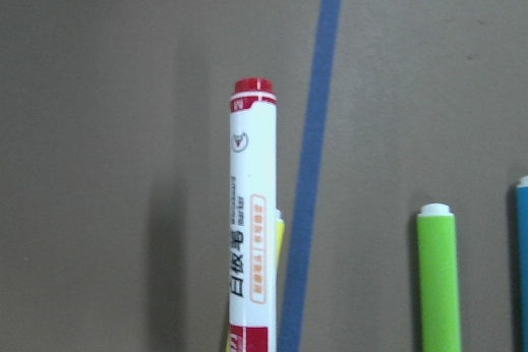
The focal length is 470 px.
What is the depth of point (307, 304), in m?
0.21
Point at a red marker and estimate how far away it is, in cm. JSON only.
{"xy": [252, 190], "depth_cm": 13.6}
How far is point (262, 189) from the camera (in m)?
0.14
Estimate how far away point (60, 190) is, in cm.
21.1
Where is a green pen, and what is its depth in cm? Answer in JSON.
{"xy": [435, 221], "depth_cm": 21.2}
